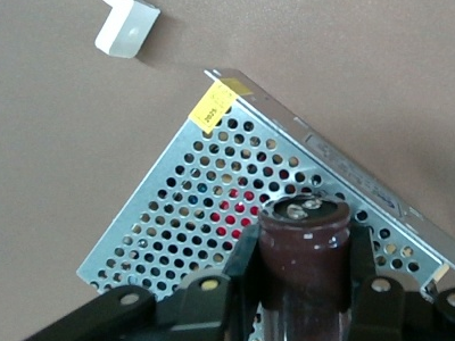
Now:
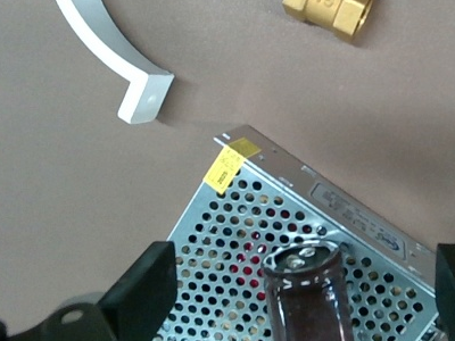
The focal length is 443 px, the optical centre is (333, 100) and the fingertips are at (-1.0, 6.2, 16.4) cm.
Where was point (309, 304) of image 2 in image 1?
[308, 260]
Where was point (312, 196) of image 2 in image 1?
[307, 143]
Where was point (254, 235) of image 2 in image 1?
[240, 181]
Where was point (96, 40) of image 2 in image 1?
out of view
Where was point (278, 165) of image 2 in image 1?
[270, 110]
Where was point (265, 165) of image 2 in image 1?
[258, 106]
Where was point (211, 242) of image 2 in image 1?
[191, 187]
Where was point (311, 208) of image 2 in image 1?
[306, 154]
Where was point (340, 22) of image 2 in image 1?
out of view
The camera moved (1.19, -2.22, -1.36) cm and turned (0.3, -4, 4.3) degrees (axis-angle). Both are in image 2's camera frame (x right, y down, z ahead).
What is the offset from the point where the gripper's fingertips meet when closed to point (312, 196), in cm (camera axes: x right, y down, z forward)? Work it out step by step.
In image 1: (307, 143)
Lens distortion: small
Without the rotation = (307, 143) rotated by (-0.3, 4, -4.3) degrees = (341, 146)
Shift in y = 146 - 196 = -50 px
Pixels from centre = 146 - 100 = 46 px
Depth = (focal length * move down - pixels from centre * move ahead) / shift = (443 * (-2.22) - 46 * (-1.36)) / (-50) = (-983.46 - (-62.56)) / (-50) = -920.9 / (-50) = 18.4 cm
Right of the camera = (x - centre x) * depth / focal length = (312 - 333) * 18.4 / 443 = -0.9 cm
Down from the camera = (y - centre y) * depth / focal length = (196 - 100) * 18.4 / 443 = 4.0 cm
From the fingertips = (right, down, depth) - fingertips = (-0.9, 4.0, 18.4) - (-1.0, 6.2, 16.4) = (0.1, -2.2, 2.0) cm
Is that point where the fingertips would close? no
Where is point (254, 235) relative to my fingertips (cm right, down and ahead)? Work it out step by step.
In image 1: (240, 181)
Lens distortion: small
Without the rotation = (240, 181) rotated by (-0.3, 4, -4.3) degrees = (278, 188)
Shift in y = 188 - 235 = -47 px
Pixels from centre = 188 - 100 = 88 px
Depth = (focal length * move down - pixels from centre * move ahead) / shift = (443 * (-2.22) - 88 * (-1.36)) / (-47) = (-983.46 - (-119.68)) / (-47) = -863.78 / (-47) = 18.4 cm
Right of the camera = (x - centre x) * depth / focal length = (254 - 333) * 18.4 / 443 = -3.3 cm
Down from the camera = (y - centre y) * depth / focal length = (235 - 100) * 18.4 / 443 = 5.6 cm
From the fingertips = (right, down, depth) - fingertips = (-3.3, 5.6, 18.4) - (-1.0, 6.2, 16.4) = (-2.3, -0.6, 2.0) cm
Is that point where the fingertips would close? no
